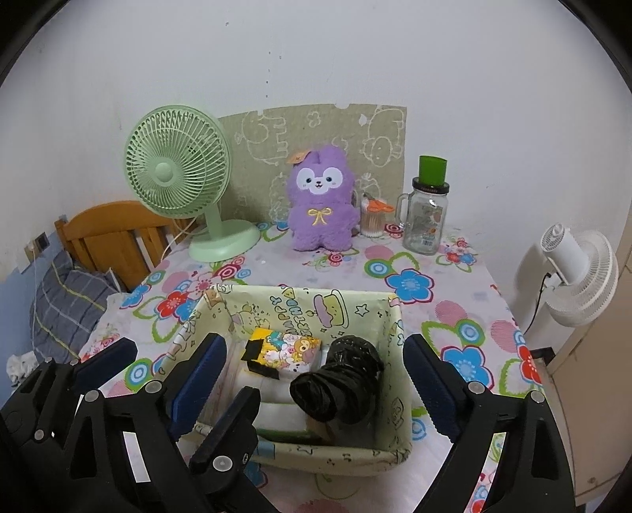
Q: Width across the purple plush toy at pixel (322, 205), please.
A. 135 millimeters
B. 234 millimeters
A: A.
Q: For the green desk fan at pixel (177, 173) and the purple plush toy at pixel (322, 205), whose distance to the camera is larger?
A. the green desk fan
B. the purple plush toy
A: B.
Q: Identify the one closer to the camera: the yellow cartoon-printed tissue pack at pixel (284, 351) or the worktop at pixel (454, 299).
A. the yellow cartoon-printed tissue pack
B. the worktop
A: A.
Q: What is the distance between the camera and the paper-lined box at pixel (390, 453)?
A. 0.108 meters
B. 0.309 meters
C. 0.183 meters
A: A.
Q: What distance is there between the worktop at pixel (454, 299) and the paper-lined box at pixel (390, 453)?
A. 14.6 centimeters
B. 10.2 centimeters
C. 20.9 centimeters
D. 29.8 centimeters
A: D.
